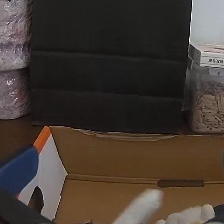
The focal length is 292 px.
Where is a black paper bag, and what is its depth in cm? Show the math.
Location: (114, 28)
Endpoints: (33, 2), (190, 15)
Apparent size = √((190 − 33)² + (15 − 2)²) = 158 px
Physical size ≈ 24.7 cm
Distance from the camera = focal length × physical size ÷ apparent size = 292 × 24.7 ÷ 158 = 45.6 cm
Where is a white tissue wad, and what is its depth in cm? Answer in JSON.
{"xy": [141, 208], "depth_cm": 29.3}
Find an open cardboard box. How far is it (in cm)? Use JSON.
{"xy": [172, 157], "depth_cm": 33.0}
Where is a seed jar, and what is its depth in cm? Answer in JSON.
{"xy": [218, 102], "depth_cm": 47.0}
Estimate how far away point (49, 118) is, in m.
0.478
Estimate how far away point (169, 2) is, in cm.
43.5
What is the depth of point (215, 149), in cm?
32.8
